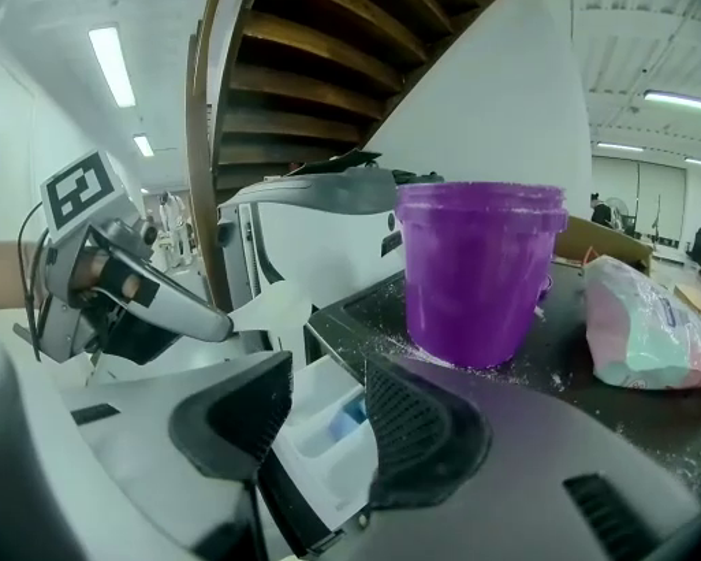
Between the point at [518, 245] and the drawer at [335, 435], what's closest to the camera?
The point at [518, 245], it seems.
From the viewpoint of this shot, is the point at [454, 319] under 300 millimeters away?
Yes.
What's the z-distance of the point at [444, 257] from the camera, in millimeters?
Its depth is about 161 millimeters.
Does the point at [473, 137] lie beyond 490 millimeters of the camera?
Yes.
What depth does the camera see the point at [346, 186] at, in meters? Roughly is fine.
0.47 meters from the camera.
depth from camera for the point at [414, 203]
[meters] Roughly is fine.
It's roughly 0.16 meters from the lens.
